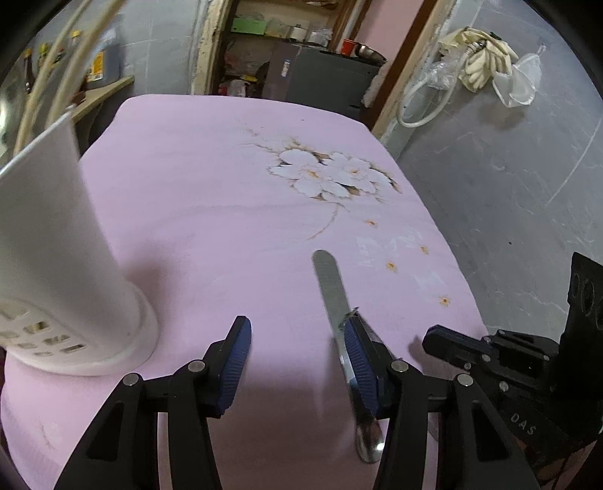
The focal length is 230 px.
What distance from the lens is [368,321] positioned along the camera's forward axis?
16.4 centimetres

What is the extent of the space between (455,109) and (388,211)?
0.726 m

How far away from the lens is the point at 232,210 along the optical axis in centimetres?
19.1

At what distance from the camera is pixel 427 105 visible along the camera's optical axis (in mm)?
645

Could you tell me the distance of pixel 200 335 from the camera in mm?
128

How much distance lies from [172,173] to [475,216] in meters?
0.784

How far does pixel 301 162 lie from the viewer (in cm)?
26.9

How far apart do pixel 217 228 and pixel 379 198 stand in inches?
7.82

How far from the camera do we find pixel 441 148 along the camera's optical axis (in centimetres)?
65.4

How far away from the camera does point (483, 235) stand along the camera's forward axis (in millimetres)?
542

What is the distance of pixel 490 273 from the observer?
519 millimetres

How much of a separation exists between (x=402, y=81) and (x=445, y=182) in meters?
0.423

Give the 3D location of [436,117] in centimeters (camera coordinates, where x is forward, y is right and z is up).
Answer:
(64.0, 52.9, 55.6)

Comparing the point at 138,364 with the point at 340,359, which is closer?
the point at 138,364

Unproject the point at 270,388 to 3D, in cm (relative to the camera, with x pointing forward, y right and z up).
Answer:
(12.0, -1.6, -7.3)

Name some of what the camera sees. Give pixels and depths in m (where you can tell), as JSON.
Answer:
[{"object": "grey cabinet", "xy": [323, 75], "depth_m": 0.832}, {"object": "pink flowered tablecloth", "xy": [211, 189], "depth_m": 0.200}, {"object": "steel spoon", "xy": [334, 298], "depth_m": 0.167}, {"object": "white perforated utensil holder", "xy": [56, 271]}]

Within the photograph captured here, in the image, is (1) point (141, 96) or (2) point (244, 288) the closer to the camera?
(2) point (244, 288)

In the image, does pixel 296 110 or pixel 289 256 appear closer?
pixel 289 256
